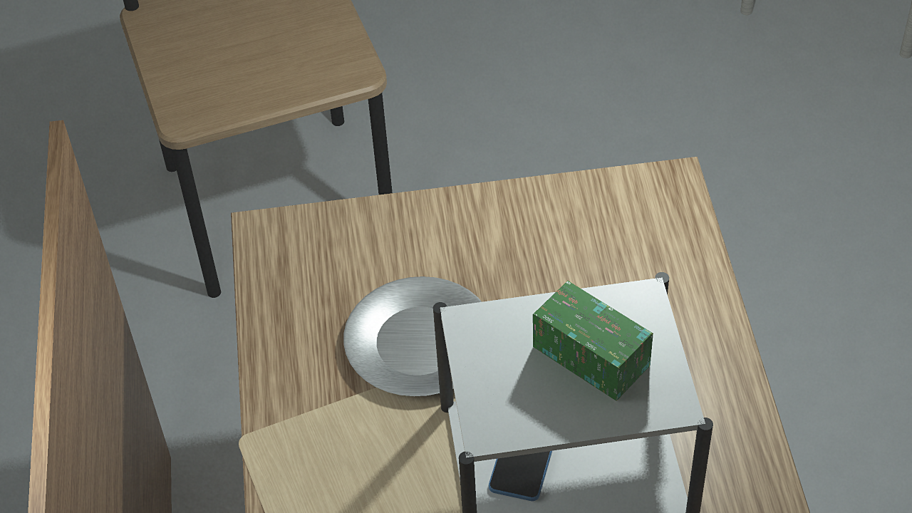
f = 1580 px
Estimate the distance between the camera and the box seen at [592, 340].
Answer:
about 1.93 m
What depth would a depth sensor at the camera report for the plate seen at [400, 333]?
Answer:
about 2.31 m
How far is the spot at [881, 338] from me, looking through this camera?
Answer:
about 3.10 m
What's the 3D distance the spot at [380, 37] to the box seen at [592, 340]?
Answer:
about 1.94 m
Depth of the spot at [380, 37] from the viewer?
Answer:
about 3.73 m
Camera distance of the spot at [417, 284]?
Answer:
about 2.35 m
